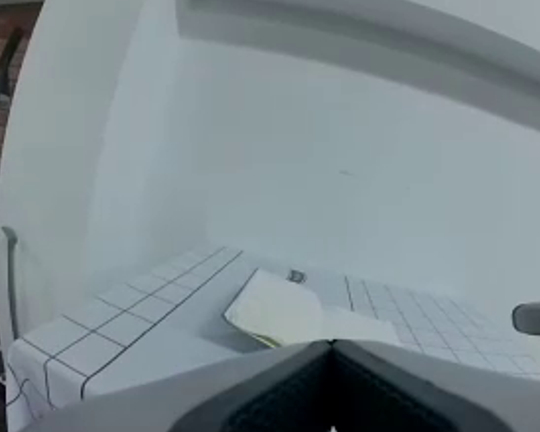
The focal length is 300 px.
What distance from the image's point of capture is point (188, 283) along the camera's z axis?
0.576 metres

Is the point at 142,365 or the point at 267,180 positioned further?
the point at 267,180

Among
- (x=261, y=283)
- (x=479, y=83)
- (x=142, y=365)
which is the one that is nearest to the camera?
(x=142, y=365)

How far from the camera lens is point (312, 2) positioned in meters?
0.704

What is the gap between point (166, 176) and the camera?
2.874 ft

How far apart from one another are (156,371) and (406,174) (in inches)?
28.84

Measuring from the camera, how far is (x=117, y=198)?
797mm

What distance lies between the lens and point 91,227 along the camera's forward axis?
728 millimetres

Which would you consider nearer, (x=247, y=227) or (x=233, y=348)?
(x=233, y=348)

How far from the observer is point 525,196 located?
0.698 meters

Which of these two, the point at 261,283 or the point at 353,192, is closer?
the point at 261,283

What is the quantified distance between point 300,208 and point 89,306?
558 mm

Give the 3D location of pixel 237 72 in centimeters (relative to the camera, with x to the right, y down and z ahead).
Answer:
(-10.3, -40.7, 80.7)

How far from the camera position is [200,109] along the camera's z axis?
0.837 m

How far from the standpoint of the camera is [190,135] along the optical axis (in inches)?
33.47

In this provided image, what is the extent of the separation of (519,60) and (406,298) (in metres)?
0.758

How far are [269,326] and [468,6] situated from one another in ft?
2.726

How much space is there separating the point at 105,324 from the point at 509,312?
1.062 meters

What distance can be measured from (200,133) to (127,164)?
0.714 feet

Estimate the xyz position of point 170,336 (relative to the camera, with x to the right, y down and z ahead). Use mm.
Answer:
(-139, 163, 397)

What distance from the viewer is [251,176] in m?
0.833

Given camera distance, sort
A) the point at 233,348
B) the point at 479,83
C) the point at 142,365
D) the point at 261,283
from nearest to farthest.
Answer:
the point at 142,365 → the point at 233,348 → the point at 261,283 → the point at 479,83

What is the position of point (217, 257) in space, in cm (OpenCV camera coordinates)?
(-13.3, 10.5, 76.4)
